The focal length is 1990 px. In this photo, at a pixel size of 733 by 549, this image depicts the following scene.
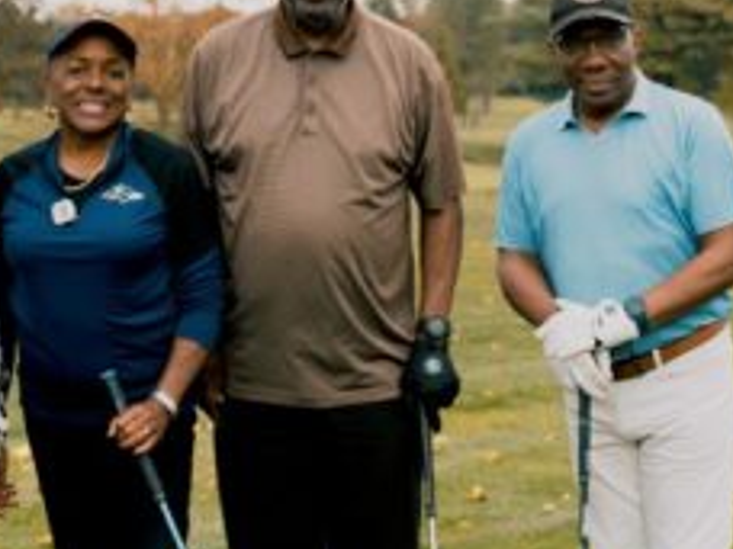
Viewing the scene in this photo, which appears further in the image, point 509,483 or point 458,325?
point 458,325

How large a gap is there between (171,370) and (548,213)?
44.9 inches

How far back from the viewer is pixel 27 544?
910 cm

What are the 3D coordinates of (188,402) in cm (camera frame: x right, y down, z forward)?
(-48, 35, 534)

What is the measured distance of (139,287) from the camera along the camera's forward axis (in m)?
5.17

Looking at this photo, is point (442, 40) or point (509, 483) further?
point (442, 40)

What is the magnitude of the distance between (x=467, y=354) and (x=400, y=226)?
11499 millimetres

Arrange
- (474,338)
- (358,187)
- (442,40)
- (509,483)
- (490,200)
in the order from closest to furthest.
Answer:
(358,187)
(509,483)
(474,338)
(490,200)
(442,40)

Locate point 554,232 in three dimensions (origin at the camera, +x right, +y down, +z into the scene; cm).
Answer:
(52, -12, 549)

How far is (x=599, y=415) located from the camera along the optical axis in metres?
5.50

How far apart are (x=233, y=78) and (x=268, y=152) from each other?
0.25m

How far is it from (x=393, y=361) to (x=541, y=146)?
74 cm

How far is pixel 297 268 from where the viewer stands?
207 inches

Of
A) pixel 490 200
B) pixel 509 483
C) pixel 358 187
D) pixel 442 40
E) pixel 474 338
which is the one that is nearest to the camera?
pixel 358 187

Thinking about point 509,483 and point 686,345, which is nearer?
point 686,345

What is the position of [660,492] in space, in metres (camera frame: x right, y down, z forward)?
(0.79, 0.59, 5.41)

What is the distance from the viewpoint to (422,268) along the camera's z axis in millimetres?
5480

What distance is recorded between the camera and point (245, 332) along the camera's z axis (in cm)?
533

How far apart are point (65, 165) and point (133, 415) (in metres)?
0.71

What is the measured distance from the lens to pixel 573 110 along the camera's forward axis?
5.50 metres

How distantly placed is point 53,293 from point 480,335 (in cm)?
1303

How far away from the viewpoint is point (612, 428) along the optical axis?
548cm

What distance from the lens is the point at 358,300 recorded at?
5.29m
